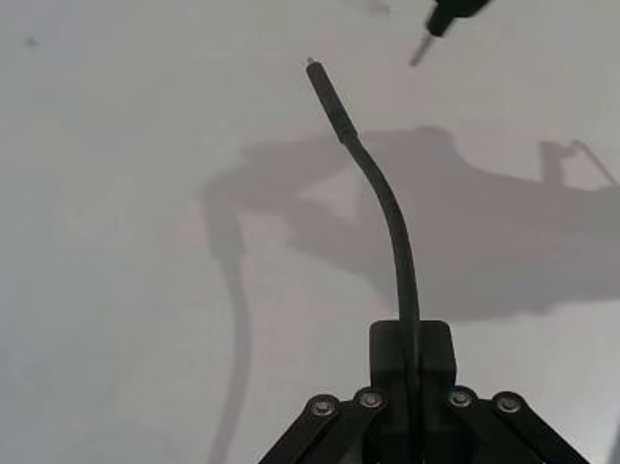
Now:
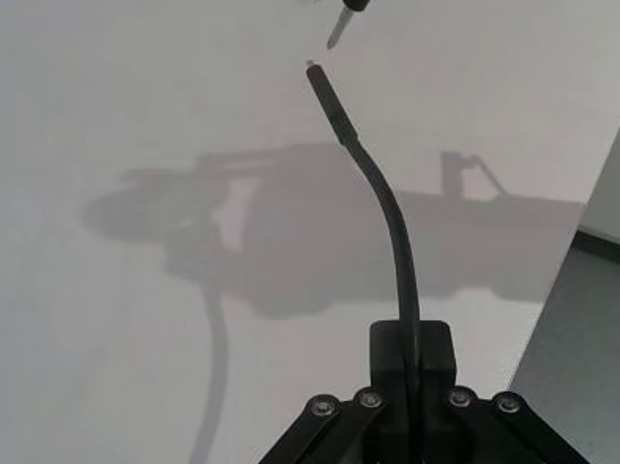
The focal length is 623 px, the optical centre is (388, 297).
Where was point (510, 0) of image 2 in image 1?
out of view
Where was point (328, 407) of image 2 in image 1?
on the gripper
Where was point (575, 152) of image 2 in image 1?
out of view
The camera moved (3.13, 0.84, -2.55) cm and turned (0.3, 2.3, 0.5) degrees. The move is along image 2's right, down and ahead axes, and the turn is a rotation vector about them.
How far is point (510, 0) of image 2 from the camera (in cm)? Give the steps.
Same point in image 1: out of view, so can't triangulate
Depth ≈ 39.6 cm
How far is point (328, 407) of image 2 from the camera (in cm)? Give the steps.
Same point in image 1: it moves with the camera, so can't triangulate
Depth ≈ 15.1 cm
